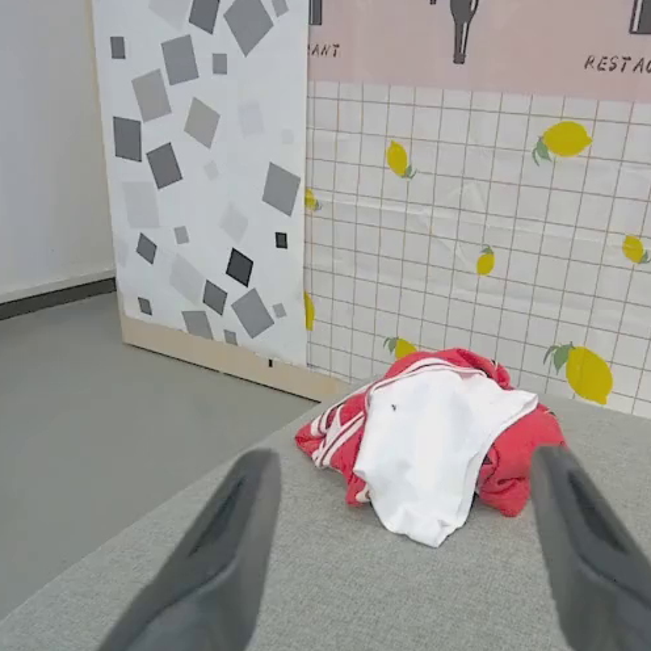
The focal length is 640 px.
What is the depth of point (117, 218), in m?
1.458
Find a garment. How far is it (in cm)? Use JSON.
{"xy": [436, 439], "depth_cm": 39.4}
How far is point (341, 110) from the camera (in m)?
1.103
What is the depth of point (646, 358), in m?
1.016
